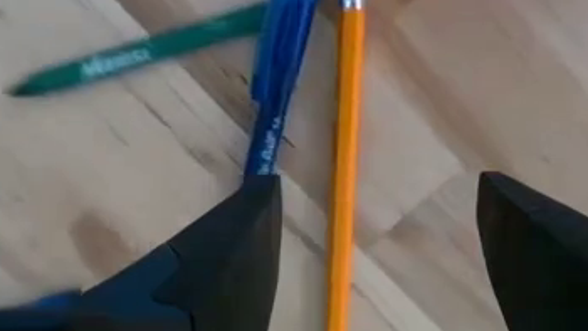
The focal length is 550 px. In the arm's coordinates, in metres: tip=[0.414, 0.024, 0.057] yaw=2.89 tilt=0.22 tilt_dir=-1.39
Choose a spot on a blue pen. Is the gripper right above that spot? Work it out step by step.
Blue pen: pixel (288, 34)
Going straight down, the gripper lands at: (387, 129)
Gap right in the picture ≈ -0.031 m
Gap up in the picture ≈ 0.030 m
Picture right, in the arm's axes = (cos(yaw), sin(yaw)) = (cos(2.89), sin(2.89)) = (-0.969, 0.249)
Picture up, in the arm's axes = (-sin(yaw), cos(yaw)) = (-0.249, -0.969)
Move = gap right · picture right + gap up · picture up = -0.031 · (-0.969, 0.249) + 0.030 · (-0.249, -0.969) = (0.023, -0.037) m
New position = tip + move = (0.414, 0.024) + (0.023, -0.037) = (0.437, -0.013) m
Length of the move = √(0.023² + (-0.037)²) = 0.044 m
Lined up (within 0.02 m)? 0.044 ≥ 0.02, so no
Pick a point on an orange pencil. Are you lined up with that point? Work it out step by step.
Orange pencil: pixel (345, 150)
Going straight down, the gripper lands at: (387, 129)
Gap right in the picture ≈ -0.013 m
Gap up in the picture ≈ -0.006 m
Picture right, in the arm's axes = (cos(yaw), sin(yaw)) = (cos(2.89), sin(2.89)) = (-0.969, 0.249)
Picture up, in the arm's axes = (-sin(yaw), cos(yaw)) = (-0.249, -0.969)
Move = gap right · picture right + gap up · picture up = -0.013 · (-0.969, 0.249) + (-0.006) · (-0.249, -0.969) = (0.014, 0.003) m
New position = tip + move = (0.414, 0.024) + (0.014, 0.003) = (0.428, 0.027) m
Length of the move = √(0.014² + 0.003²) = 0.014 m
Lined up (within 0.02 m)? 0.014 < 0.02, so yes
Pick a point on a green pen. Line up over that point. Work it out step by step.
Green pen: pixel (138, 51)
Going straight down, the gripper lands at: (387, 129)
Gap right in the picture ≈ -0.078 m
Gap up in the picture ≈ 0.024 m
Picture right, in the arm's axes = (cos(yaw), sin(yaw)) = (cos(2.89), sin(2.89)) = (-0.969, 0.249)
Picture up, in the arm's axes = (-sin(yaw), cos(yaw)) = (-0.249, -0.969)
Move = gap right · picture right + gap up · picture up = -0.078 · (-0.969, 0.249) + 0.024 · (-0.249, -0.969) = (0.070, -0.043) m
New position = tip + move = (0.414, 0.024) + (0.070, -0.043) = (0.484, -0.019) m
Length of the move = √(0.070² + (-0.043)²) = 0.082 m
Lined up already (within 0.02 m)? 0.082 ≥ 0.02, so no
